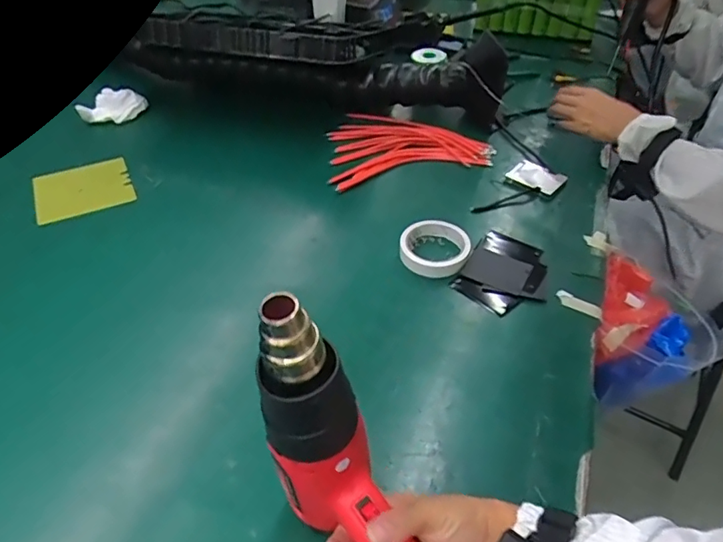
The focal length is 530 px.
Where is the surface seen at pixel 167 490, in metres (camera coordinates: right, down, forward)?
(-0.178, 0.201, 0.482)

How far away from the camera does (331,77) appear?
0.91 meters

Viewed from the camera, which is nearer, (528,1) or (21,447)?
(21,447)

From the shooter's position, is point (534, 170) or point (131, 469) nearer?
point (131, 469)

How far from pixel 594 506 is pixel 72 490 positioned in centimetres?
117.4

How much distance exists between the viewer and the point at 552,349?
58.6cm

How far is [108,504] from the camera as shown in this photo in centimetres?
47.6

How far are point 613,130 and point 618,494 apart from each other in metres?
0.89

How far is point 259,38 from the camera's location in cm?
80.0

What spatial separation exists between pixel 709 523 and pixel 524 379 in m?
0.90

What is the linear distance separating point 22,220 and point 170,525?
1.758 ft

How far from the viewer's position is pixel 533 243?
2.309 feet

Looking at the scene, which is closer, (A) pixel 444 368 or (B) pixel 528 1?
(A) pixel 444 368

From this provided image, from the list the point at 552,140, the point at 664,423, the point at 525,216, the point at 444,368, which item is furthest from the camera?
the point at 664,423

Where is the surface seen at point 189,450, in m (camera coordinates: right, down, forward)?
(-0.168, 0.175, 0.512)

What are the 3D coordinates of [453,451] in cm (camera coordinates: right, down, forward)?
(8.9, 17.5, 51.1)

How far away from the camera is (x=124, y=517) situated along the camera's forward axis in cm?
46.8

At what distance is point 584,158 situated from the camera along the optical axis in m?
0.79

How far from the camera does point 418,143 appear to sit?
83.6 centimetres

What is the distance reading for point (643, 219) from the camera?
0.86m

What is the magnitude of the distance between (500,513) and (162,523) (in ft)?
0.95

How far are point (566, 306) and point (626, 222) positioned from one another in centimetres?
34.8

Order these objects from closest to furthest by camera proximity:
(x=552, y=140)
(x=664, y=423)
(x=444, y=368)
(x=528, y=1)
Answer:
(x=444, y=368)
(x=552, y=140)
(x=528, y=1)
(x=664, y=423)
